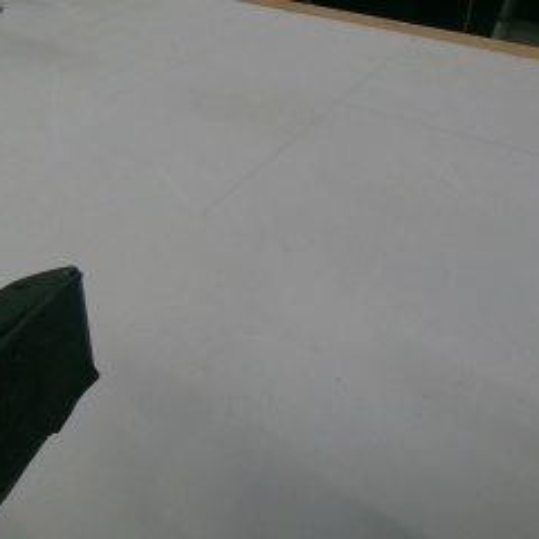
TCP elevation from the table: 4.7 centimetres
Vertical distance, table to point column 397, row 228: 0.0 centimetres
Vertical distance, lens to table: 12.8 centimetres
